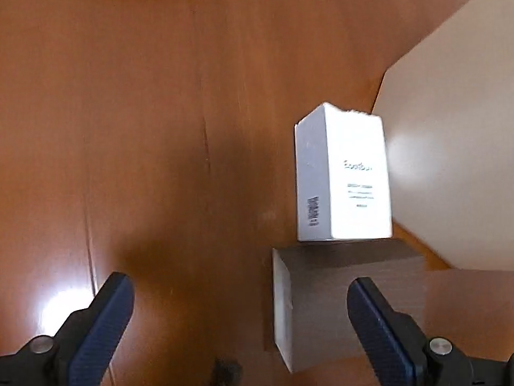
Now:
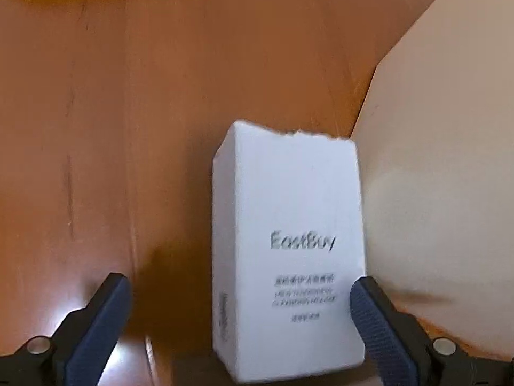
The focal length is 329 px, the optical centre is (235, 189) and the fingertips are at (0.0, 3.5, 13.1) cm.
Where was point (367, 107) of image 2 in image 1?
[381, 98]
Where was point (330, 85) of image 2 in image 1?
[356, 81]
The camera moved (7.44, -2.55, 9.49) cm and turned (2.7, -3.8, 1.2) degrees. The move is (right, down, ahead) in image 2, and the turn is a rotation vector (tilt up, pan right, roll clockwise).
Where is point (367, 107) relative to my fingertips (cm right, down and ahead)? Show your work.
Same point in image 1: (381, 98)
Lens distortion: too large to triangulate
Depth by eye ≈ 17.1 cm
Right of the camera ≈ 7.4 cm
Down from the camera ≈ -4.7 cm
Offset = (right, down, depth) - fingertips = (7.4, -4.7, 17.1) - (0.0, 3.5, 13.1) = (7.4, -8.2, 4.0) cm
Between the fingers? no
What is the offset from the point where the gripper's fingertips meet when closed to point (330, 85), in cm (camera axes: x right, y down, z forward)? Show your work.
Same point in image 1: (356, 81)
Lens distortion: too large to triangulate
Depth by eye ≈ 18.1 cm
Right of the camera ≈ 5.6 cm
Down from the camera ≈ -6.1 cm
Offset = (right, down, depth) - fingertips = (5.6, -6.1, 18.1) - (0.0, 3.5, 13.1) = (5.6, -9.6, 5.0) cm
Between the fingers? no
